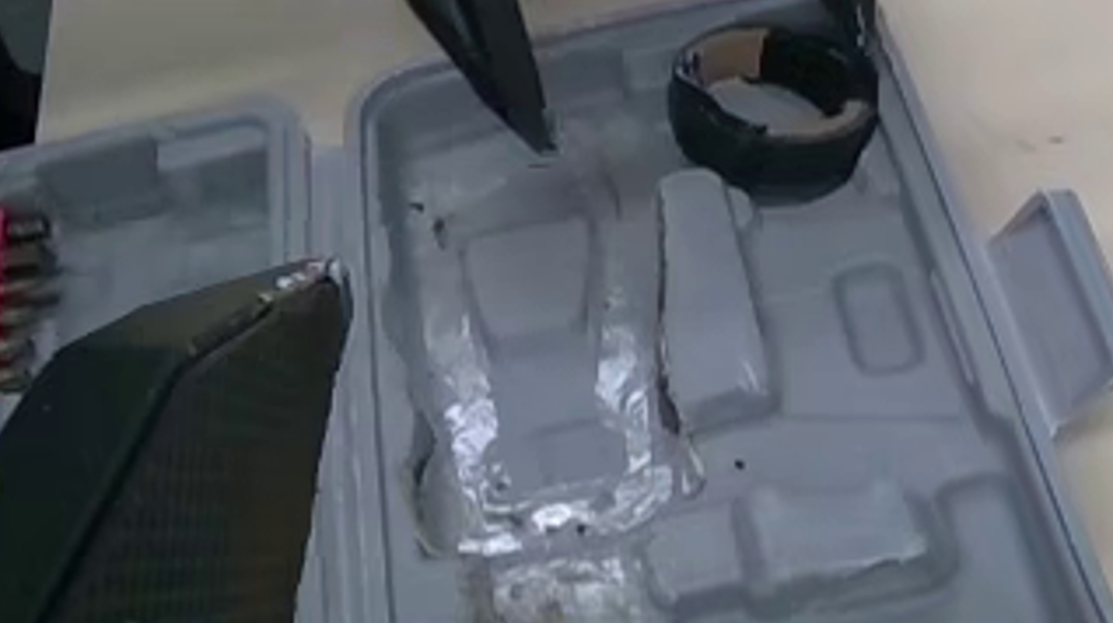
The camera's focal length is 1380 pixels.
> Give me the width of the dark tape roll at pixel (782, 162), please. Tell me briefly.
To fit around the dark tape roll at pixel (782, 162), the fingers should spread 1.7 inches.
